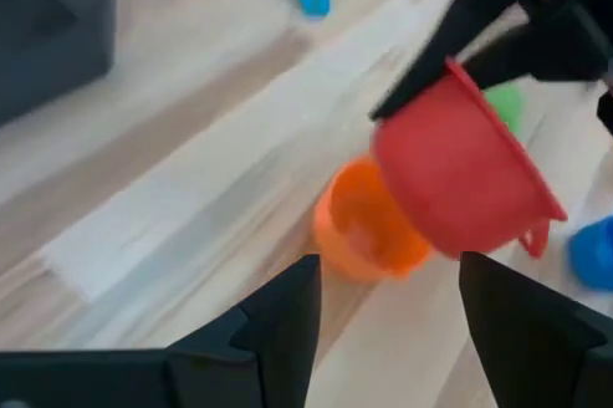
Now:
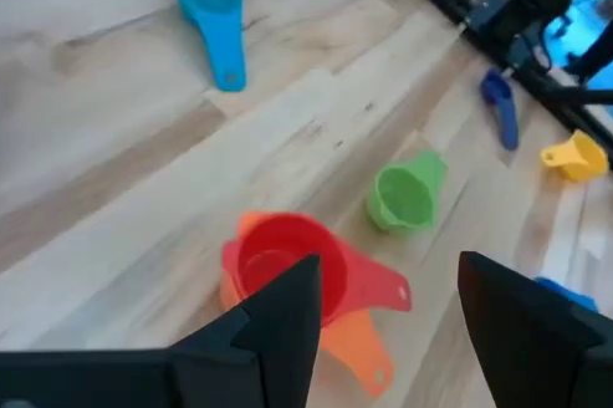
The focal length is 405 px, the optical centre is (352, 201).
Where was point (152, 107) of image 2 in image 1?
[246, 31]
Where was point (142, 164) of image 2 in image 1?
[241, 86]
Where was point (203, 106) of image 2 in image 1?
[290, 32]
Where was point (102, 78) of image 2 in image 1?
[200, 2]
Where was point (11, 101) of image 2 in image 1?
[126, 23]
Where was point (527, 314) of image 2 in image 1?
on the gripper
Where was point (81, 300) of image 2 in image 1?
[201, 206]
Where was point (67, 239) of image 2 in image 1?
[185, 152]
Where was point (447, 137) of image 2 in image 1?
hidden
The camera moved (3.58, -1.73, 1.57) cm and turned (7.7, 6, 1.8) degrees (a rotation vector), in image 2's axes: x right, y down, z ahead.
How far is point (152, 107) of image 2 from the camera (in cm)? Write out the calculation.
Same point in image 1: (246, 31)
Lens distortion: small
With the camera's turn undone = (246, 31) rotated by (-7.7, -6, -1.8) degrees = (201, 91)
Disparity in x = 201 - 152 = 49 px
Pixels from centre = 201 - 352 = -151 px
Depth = (focal length · move right - pixels from centre · move ahead) / disparity = (405 · 3.58 - (-151) · 1.57) / 49 = (1449.9 - (-237.07)) / 49 = 1686.97 / 49 = 34.4 cm
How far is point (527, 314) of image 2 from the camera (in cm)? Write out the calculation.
Same point in image 1: it moves with the camera, so can't triangulate
Depth by eye ≈ 7.1 cm
